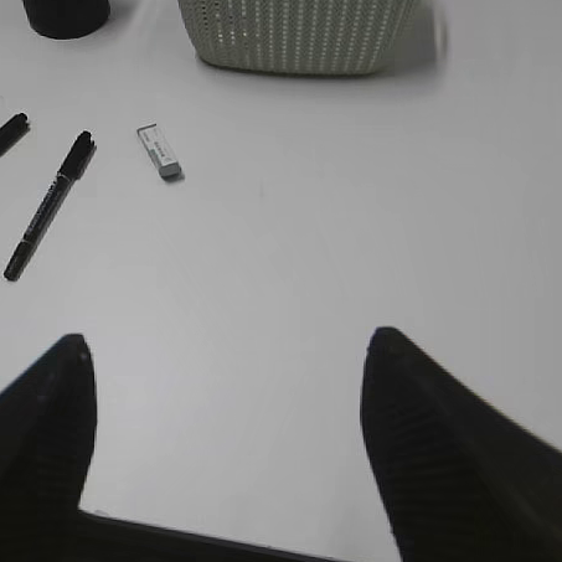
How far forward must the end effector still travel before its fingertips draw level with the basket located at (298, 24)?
Close to 41 cm.
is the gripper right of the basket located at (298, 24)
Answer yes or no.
no
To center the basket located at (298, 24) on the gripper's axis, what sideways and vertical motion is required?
The gripper should go 6 cm to the right and 4 cm up.
